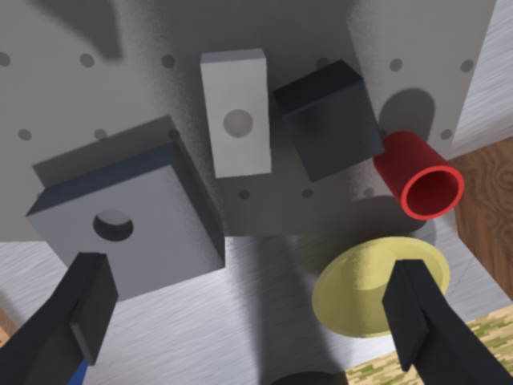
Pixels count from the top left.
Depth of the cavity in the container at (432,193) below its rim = 3.7 centimetres
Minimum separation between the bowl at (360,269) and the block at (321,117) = 6.3 centimetres
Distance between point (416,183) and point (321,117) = 9.0 centimetres
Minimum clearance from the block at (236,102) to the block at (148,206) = 1.7 centimetres
